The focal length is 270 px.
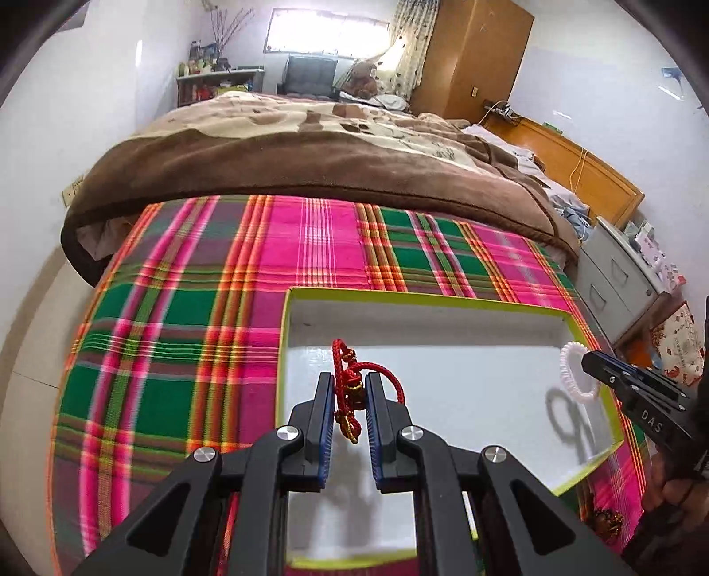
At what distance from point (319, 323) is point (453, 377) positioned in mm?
102

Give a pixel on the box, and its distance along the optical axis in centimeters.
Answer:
[443,299], 18.8 centimeters

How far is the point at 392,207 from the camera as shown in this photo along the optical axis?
59.8 centimetres

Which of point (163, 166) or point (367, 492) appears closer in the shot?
point (367, 492)

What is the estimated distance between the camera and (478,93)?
4.834 ft

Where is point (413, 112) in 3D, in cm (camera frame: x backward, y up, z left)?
(-207.5, 190.6, -60.0)

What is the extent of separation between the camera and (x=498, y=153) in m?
1.062

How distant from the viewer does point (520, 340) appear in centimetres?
21.8

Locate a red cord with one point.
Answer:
(348, 385)

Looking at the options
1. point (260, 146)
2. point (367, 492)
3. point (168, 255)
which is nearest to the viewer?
point (367, 492)

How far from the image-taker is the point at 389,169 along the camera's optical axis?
0.615 meters

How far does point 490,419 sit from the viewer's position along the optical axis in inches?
6.38

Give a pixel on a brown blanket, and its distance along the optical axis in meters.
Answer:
[310,155], 0.566 meters

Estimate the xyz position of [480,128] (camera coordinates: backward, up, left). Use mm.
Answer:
(-1514, 1335, -951)

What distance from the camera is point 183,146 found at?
18.47 inches

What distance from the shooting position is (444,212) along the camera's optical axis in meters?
0.623

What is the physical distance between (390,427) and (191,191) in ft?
1.909

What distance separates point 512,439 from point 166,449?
22.2cm

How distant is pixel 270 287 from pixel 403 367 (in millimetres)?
116

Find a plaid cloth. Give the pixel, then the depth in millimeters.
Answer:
[177, 310], 171 millimeters

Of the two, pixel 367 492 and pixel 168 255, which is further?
pixel 168 255
